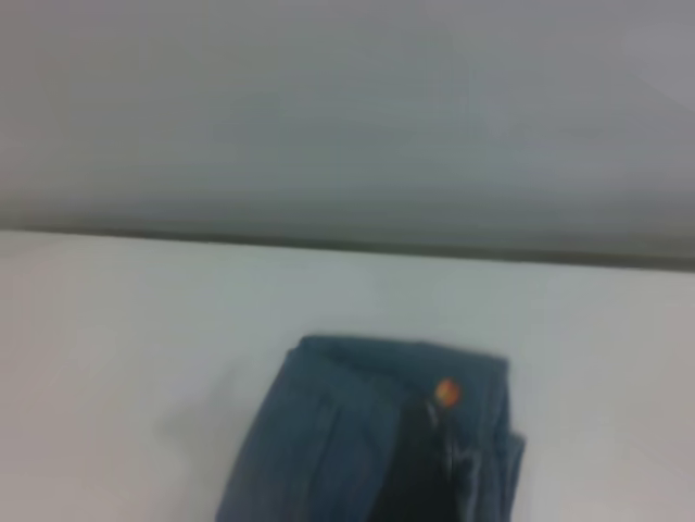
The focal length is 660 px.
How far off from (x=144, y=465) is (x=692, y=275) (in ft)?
1.99

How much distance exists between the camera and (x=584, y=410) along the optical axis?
627 millimetres

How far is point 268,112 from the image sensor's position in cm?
68.5

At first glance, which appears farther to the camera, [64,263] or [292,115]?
[64,263]

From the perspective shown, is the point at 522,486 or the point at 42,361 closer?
the point at 522,486

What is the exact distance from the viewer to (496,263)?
28.89 inches

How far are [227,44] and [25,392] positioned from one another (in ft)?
1.72

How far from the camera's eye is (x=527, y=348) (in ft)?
2.21

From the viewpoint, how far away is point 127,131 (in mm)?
776

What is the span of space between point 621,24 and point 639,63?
4.4 cm

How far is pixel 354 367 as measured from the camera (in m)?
0.70

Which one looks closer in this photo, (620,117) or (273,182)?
(620,117)

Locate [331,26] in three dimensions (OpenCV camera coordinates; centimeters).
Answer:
(-0.8, -20.3, 56.1)

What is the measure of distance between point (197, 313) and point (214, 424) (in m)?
0.15

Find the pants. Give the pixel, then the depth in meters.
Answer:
(368,447), 0.651 meters

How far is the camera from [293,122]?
69.1 cm

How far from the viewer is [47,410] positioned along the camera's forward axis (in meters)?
0.82

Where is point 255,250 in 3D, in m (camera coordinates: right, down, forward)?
(-0.111, -0.021, 0.848)
